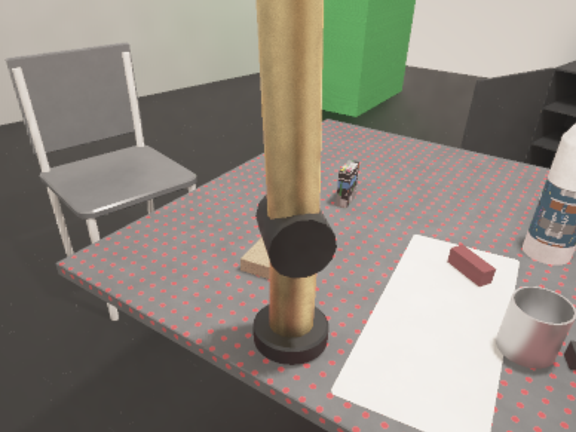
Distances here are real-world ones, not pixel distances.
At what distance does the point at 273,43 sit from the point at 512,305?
0.494 m

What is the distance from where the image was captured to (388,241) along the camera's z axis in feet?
3.227

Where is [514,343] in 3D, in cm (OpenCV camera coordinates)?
(33.2, 18.8, 68.9)

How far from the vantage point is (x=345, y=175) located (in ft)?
3.490

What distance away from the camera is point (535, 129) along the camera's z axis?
2034 mm

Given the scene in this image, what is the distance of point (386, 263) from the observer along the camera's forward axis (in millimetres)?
914

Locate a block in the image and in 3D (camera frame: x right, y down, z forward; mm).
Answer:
[471, 264], at (333, 91, 864)

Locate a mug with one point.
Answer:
[532, 334]

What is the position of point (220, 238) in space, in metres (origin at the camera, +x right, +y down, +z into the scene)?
(-0.140, 0.048, 0.980)

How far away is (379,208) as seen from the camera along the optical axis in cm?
110.4

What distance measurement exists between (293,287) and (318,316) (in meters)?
0.115

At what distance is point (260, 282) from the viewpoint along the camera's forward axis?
33.57 inches

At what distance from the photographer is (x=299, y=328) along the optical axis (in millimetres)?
678

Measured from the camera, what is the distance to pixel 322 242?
23.32 inches
